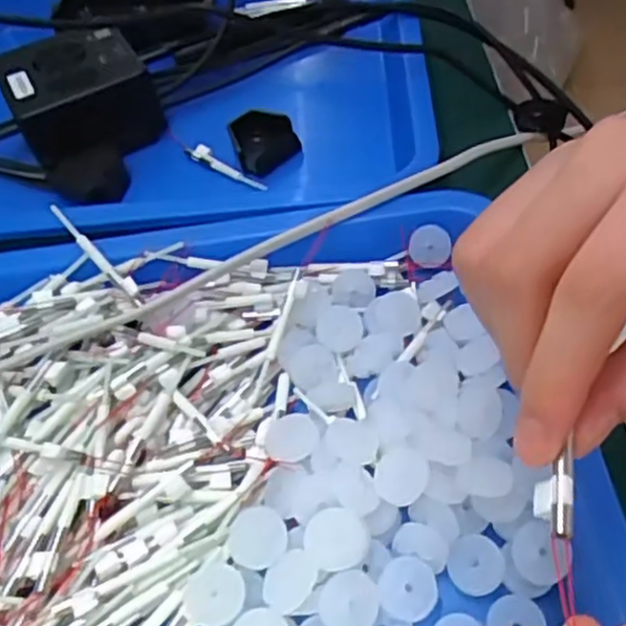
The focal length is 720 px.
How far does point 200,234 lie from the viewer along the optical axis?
359 millimetres

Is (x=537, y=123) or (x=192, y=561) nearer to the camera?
(x=192, y=561)

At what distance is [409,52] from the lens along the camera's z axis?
40.6 cm

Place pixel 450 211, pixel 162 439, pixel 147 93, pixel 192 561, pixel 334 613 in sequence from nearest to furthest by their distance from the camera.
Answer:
pixel 334 613, pixel 192 561, pixel 162 439, pixel 450 211, pixel 147 93

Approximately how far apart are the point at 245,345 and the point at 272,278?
3.9 centimetres

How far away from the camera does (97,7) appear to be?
534 millimetres

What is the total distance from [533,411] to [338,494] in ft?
0.397

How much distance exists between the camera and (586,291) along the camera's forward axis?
158 millimetres

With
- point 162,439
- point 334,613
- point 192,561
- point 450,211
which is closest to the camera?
point 334,613

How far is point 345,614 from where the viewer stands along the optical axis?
25.6cm

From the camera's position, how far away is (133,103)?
0.428 meters

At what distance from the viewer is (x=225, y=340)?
0.335 m

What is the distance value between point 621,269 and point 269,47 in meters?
0.371

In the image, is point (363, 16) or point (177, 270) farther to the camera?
point (363, 16)

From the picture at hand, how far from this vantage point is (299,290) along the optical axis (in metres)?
0.331

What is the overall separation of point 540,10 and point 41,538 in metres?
1.554

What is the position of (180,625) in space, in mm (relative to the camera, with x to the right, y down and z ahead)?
(-47, 111, 272)

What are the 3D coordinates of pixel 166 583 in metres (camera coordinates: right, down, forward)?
(-0.053, 0.099, 0.280)

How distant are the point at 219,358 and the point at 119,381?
0.043m

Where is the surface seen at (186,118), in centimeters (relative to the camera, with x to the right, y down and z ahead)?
(-7.8, -12.2, 45.4)

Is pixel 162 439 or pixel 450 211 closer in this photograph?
pixel 162 439

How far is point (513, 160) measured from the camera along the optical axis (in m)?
0.396

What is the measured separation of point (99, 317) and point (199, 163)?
0.452 ft
